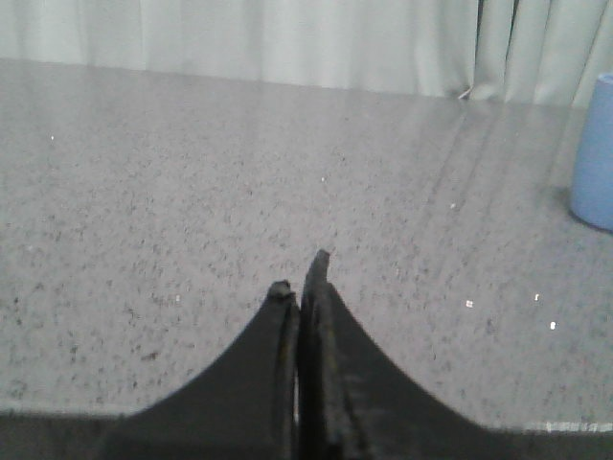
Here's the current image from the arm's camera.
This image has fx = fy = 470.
### how much further is the surface at <167, 215> than the surface at <284, 343> from the cam
Roughly 23.5 centimeters.

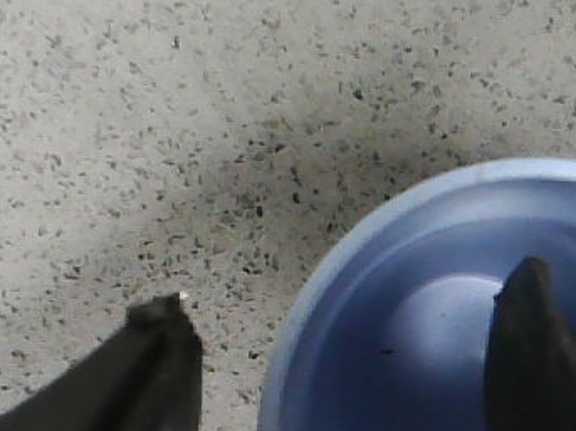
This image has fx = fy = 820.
### how much further is the surface at <272, 79> than the surface at <481, 358> from the cam
Roughly 4.2 centimeters.

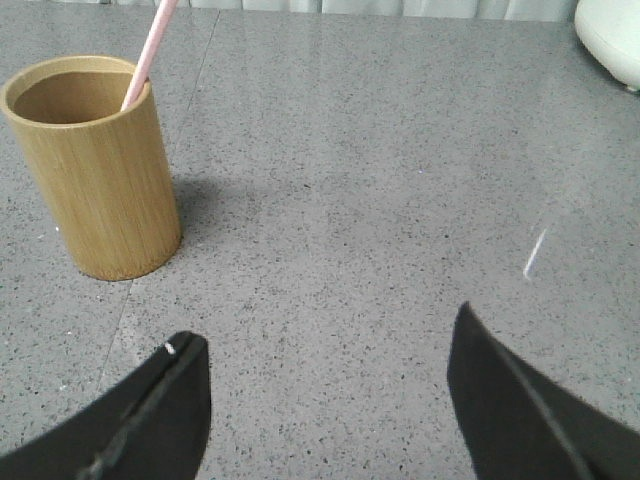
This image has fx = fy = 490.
### how much further is the surface at <384, 165> than the surface at <74, 126> from the cam
Roughly 19.8 centimeters.

